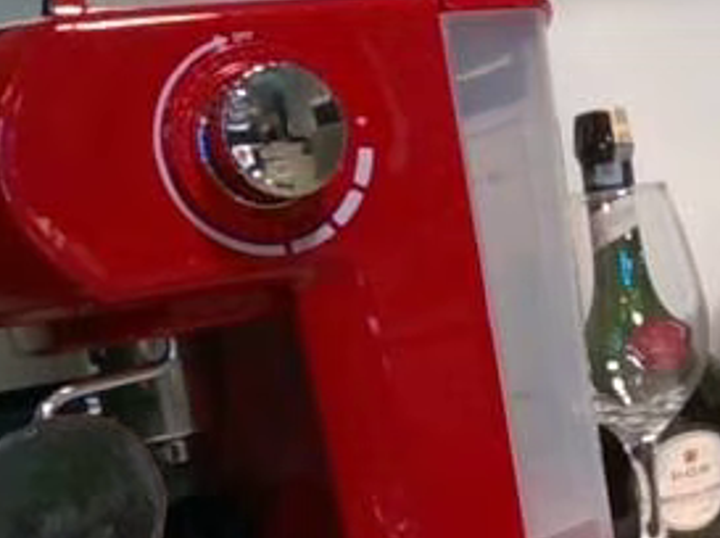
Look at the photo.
Question: Give me the range from the camera to the red coffee machine @ (299, 341).
(1) 38.1 centimeters
(2) 18.0 centimeters
(3) 80.6 centimeters
Answer: 1

Question: What depth does the camera see the dark bottle @ (626, 304) at?
(1) 28.9 centimeters
(2) 14.8 centimeters
(3) 56.6 centimeters
Answer: 3

Question: What is the depth value of the spot at pixel (185, 270)?
(1) 24.2 centimeters
(2) 35.8 centimeters
(3) 53.1 centimeters
Answer: 2

Question: Depth comparison between the spot at pixel (697, 399) and the spot at pixel (444, 222): which is farther?
(1) the spot at pixel (444, 222)
(2) the spot at pixel (697, 399)
Answer: 2

Question: How distant is the red coffee machine @ (299, 341) from the dark bottle @ (626, 304)?
(1) 47.8 centimeters
(2) 24.6 centimeters
Answer: 2

Question: I want to know how far the spot at pixel (228, 32) is from the camera.
(1) 36.9 centimeters
(2) 20.2 centimeters
Answer: 1

